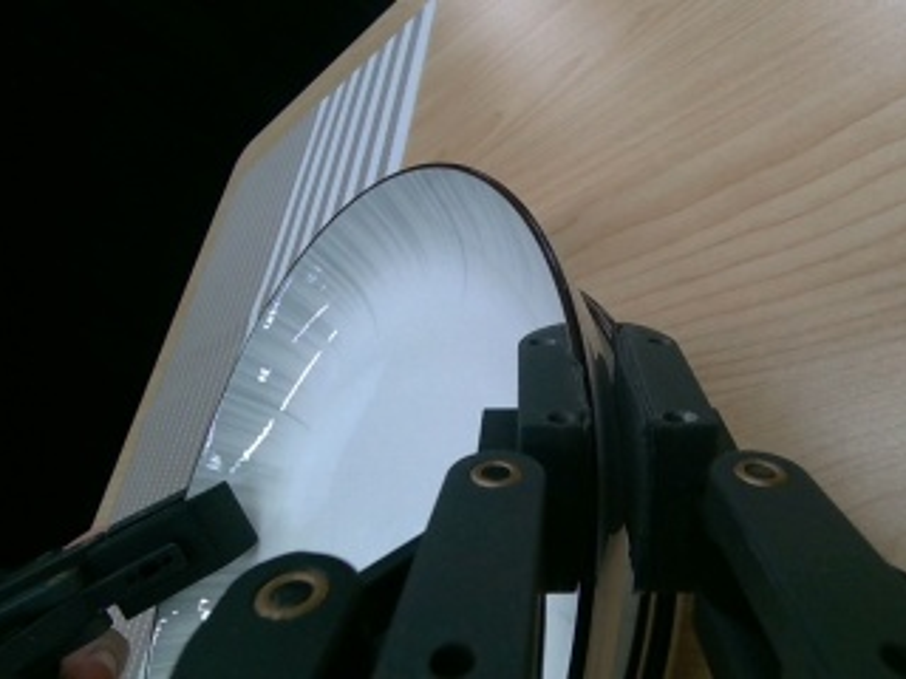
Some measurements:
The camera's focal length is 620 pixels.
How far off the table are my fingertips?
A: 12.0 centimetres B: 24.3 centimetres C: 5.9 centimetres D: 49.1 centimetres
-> C: 5.9 centimetres
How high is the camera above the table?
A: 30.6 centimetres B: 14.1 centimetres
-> B: 14.1 centimetres
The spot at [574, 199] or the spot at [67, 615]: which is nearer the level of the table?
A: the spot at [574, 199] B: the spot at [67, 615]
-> A: the spot at [574, 199]
